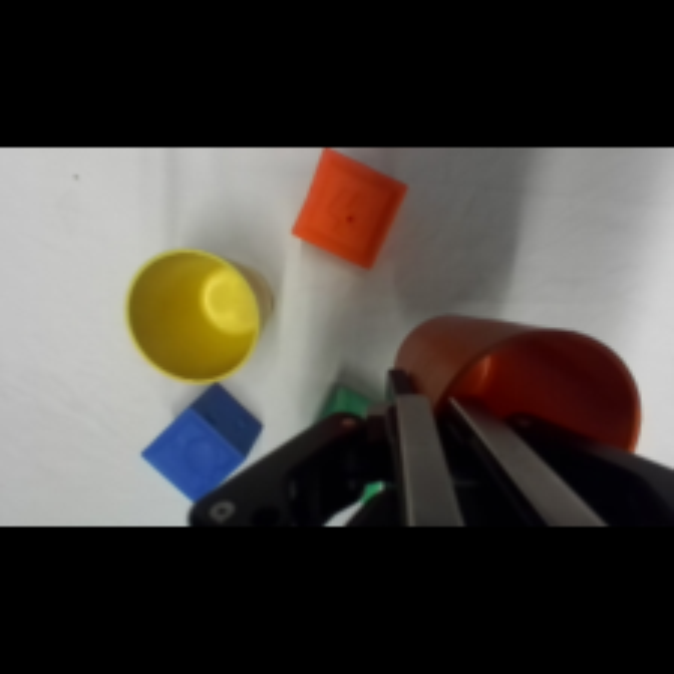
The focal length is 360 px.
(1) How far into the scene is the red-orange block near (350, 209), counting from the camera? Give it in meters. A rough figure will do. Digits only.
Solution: 0.22
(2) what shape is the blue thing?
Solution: it's shaped like a cube.
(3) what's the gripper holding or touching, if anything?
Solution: looks like the red-orange cup
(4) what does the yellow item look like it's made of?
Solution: plastic, by the look of it
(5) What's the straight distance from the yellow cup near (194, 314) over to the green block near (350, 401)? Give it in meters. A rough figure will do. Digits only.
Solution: 0.14
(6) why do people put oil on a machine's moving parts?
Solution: it cuts down friction so the parts move smoothly and wear out more slowly.
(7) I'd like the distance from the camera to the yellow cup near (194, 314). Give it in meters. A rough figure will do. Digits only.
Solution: 0.28
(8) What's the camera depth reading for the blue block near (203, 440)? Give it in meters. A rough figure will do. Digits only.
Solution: 0.26
